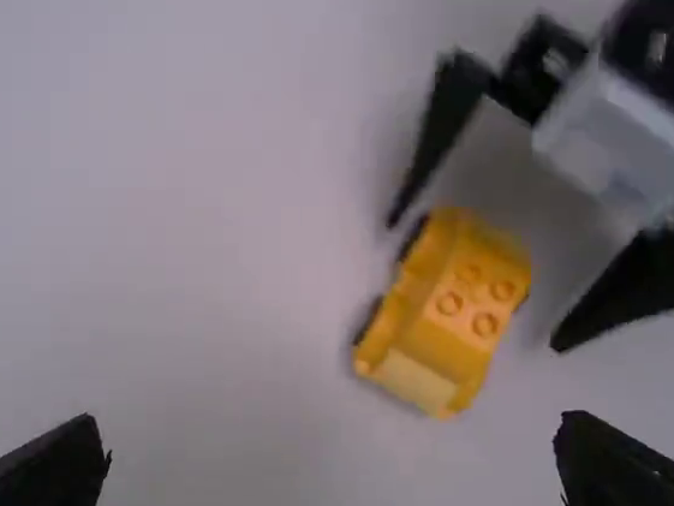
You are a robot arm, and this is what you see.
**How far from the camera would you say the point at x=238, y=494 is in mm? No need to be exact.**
It's about 225 mm away.

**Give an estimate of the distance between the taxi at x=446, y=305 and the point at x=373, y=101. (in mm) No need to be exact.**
~131 mm

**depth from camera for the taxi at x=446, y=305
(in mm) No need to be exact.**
Roughly 216 mm.

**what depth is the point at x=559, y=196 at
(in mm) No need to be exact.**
It's about 274 mm away.

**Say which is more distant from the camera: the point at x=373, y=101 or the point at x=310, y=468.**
The point at x=373, y=101 sits farther back.

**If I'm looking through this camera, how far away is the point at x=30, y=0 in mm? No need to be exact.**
Roughly 272 mm.

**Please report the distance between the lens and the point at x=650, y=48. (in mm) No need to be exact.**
The camera is 137 mm from the point at x=650, y=48.

